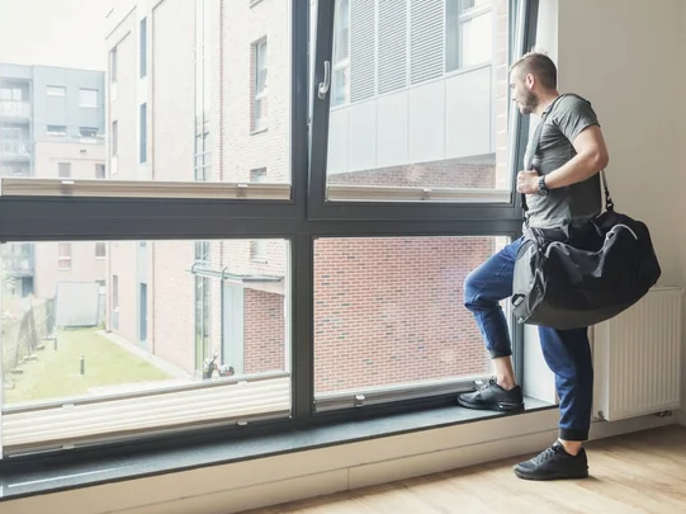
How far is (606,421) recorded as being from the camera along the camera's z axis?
3.56m

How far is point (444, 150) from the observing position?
332cm

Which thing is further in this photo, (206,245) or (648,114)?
(648,114)

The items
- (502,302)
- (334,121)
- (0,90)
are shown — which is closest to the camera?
(0,90)

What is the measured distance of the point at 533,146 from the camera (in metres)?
2.92

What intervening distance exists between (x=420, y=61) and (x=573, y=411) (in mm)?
1626

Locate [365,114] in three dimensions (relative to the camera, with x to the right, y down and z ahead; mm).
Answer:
(97, -603, 3067)

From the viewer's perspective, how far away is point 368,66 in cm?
306

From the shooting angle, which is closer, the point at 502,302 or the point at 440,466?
the point at 440,466

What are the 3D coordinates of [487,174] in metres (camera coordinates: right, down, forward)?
(0.70, -0.40, 3.49)

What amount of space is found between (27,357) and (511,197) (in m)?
2.24

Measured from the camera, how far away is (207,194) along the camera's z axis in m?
2.75

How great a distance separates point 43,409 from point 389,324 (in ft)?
4.83

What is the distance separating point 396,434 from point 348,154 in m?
1.18

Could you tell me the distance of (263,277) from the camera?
2935mm

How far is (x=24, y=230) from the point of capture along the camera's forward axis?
2449 mm

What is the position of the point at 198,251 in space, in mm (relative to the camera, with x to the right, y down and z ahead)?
(-556, -20, 2795)

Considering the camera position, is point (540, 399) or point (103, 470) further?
point (540, 399)

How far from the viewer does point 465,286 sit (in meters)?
3.18

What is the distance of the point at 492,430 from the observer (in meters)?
3.18

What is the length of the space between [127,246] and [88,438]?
0.70 meters

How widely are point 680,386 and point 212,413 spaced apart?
7.82 ft

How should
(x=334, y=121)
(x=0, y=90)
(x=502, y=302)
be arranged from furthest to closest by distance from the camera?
1. (x=502, y=302)
2. (x=334, y=121)
3. (x=0, y=90)
